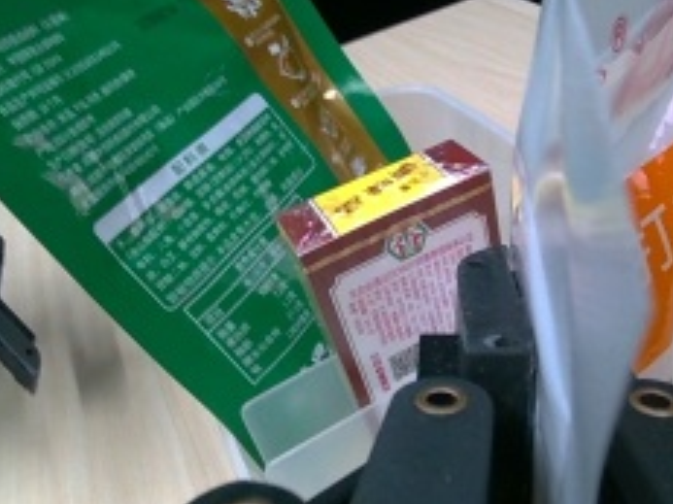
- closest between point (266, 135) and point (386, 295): point (386, 295)
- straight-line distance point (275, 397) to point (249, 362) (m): 0.020
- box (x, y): (397, 263)
